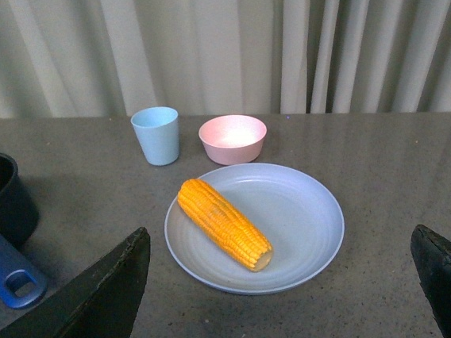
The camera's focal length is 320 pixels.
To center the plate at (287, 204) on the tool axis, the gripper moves 4 centimetres to the right and 21 centimetres down.
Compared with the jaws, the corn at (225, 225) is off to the left.
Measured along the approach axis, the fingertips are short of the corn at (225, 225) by 21 centimetres.
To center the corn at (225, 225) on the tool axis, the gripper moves 4 centimetres to the left and 18 centimetres down.
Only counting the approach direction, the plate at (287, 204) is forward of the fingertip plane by 29 centimetres.
